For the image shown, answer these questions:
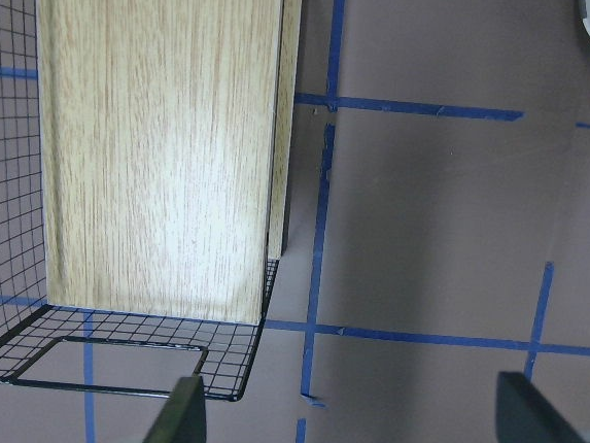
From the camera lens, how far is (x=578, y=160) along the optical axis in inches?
18.10

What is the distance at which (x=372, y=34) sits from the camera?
0.436 metres

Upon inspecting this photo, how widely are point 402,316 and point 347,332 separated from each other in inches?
2.46

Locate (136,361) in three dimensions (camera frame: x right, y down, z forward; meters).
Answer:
(-0.180, 0.159, 0.560)

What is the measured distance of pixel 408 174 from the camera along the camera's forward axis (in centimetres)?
47.6

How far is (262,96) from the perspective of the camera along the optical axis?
354 millimetres

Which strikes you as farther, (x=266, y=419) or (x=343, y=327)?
(x=266, y=419)

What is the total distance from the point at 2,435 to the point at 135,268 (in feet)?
1.309

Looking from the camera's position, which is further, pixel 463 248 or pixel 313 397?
pixel 313 397

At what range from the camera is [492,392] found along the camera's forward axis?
0.544m

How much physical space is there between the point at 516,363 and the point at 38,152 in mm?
558

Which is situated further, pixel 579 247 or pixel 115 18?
pixel 579 247

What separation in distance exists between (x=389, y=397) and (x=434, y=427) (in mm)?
69

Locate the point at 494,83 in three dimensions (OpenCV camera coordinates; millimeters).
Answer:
(187, -129, 442)

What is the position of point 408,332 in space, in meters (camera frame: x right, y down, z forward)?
(0.125, 0.123, 0.532)

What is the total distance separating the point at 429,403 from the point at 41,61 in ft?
1.679

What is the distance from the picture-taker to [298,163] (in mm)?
478

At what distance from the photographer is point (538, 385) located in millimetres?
539

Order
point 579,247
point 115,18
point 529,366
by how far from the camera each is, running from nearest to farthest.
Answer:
point 115,18, point 579,247, point 529,366

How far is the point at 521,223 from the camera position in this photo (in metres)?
0.485

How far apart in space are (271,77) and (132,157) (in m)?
0.114

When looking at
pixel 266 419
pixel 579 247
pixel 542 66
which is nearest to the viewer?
pixel 542 66

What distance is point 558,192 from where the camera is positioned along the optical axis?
18.56 inches
